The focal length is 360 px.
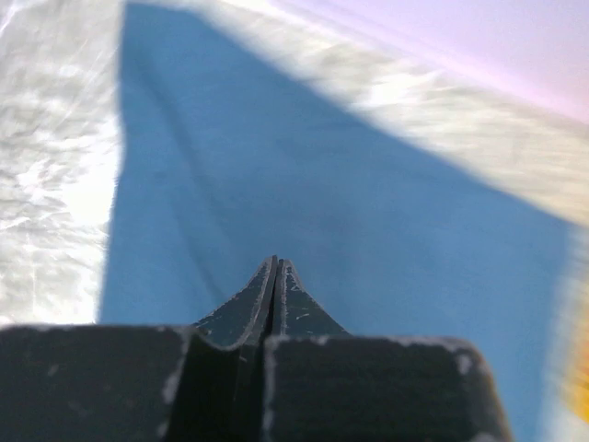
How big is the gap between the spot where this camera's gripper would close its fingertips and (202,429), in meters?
0.105

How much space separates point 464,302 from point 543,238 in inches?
4.72

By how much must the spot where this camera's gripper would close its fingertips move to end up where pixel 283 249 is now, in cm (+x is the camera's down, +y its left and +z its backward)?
(0.4, 0.2, -16.1)

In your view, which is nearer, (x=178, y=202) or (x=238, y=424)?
(x=238, y=424)

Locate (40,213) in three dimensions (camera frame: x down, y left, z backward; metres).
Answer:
(-0.008, 0.188, -0.264)

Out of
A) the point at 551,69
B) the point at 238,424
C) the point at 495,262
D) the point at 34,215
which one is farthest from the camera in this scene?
the point at 495,262

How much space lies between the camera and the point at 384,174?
1.099ft

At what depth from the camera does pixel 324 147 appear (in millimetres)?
319

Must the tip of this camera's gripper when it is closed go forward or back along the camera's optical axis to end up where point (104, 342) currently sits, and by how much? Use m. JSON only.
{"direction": "back", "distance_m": 0.116}

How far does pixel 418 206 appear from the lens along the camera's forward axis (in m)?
0.345

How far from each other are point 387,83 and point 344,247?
15.7 centimetres

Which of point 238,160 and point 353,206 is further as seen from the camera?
point 353,206

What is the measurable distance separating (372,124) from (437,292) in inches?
6.89

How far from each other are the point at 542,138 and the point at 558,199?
70mm

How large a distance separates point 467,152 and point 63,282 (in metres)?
0.378

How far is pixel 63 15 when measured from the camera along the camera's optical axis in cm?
26.2

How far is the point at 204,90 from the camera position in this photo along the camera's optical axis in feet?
0.951

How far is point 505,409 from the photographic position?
38.5 cm

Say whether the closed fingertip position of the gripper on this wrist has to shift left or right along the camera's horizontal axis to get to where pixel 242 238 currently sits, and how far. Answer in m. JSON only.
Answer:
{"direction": "left", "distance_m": 0.037}

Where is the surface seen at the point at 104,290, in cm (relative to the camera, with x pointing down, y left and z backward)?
(5.2, 14.6, -27.7)

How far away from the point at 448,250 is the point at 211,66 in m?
0.277

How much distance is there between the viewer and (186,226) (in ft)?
0.950

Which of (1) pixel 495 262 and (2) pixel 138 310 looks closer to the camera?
(2) pixel 138 310

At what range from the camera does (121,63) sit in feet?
0.897

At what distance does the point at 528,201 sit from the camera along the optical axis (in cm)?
38.2

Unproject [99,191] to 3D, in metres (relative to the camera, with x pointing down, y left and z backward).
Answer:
(-0.025, 0.148, -0.274)

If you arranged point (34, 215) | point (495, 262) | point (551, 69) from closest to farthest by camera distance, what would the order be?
point (34, 215) < point (551, 69) < point (495, 262)
